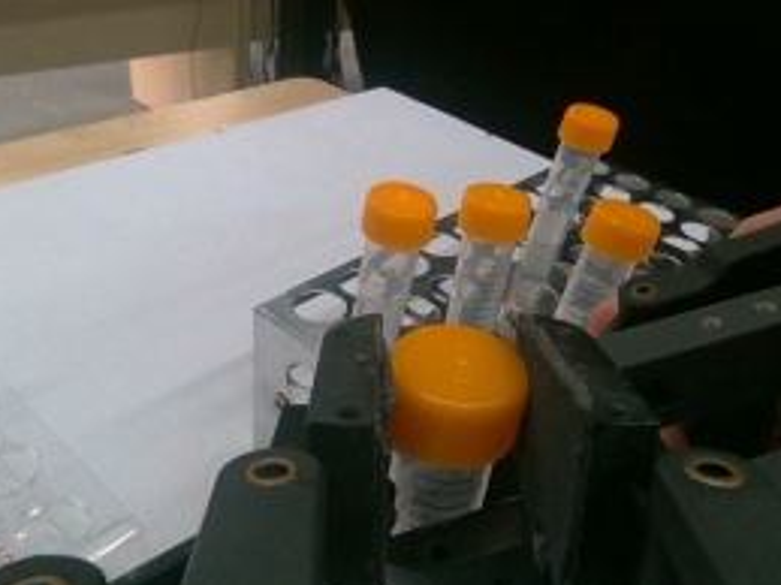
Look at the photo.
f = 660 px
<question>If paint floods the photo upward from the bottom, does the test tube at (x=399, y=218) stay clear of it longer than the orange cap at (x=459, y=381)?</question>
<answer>yes</answer>
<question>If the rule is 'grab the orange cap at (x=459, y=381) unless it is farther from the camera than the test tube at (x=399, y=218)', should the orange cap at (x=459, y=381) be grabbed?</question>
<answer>yes</answer>
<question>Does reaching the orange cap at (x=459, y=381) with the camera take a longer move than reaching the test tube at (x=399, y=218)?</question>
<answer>no</answer>
